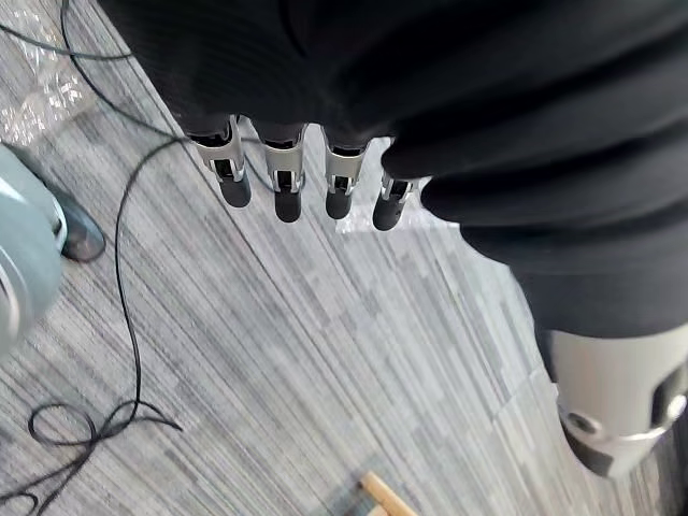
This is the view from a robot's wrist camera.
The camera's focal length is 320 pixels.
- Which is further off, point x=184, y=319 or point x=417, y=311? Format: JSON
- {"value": "point x=417, y=311"}
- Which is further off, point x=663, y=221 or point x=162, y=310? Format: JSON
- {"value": "point x=162, y=310"}
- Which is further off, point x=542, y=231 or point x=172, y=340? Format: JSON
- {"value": "point x=172, y=340"}
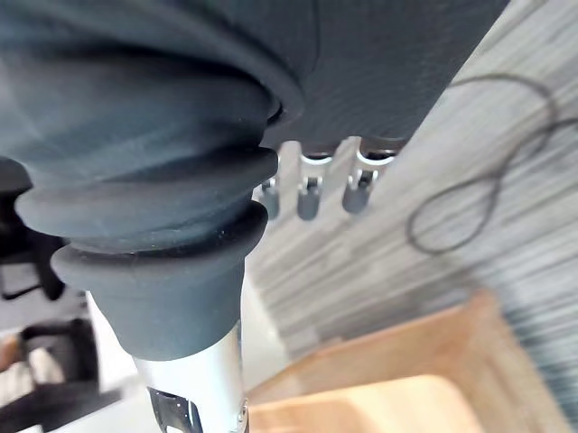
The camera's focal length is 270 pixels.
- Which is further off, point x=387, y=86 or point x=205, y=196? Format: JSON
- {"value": "point x=387, y=86"}
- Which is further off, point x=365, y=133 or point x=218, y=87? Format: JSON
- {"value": "point x=365, y=133"}
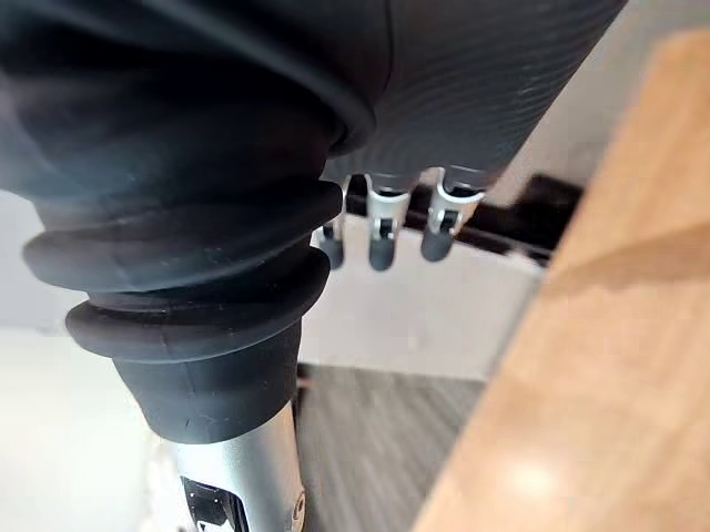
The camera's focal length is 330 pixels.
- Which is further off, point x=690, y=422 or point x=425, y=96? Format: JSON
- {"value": "point x=690, y=422"}
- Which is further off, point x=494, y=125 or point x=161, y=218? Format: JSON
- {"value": "point x=494, y=125"}
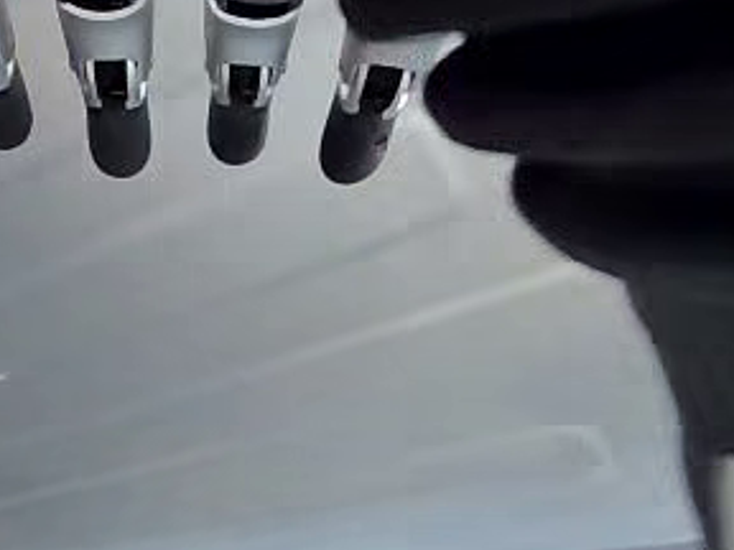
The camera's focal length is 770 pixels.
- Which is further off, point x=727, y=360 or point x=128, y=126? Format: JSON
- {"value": "point x=128, y=126"}
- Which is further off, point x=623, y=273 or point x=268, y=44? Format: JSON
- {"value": "point x=268, y=44"}
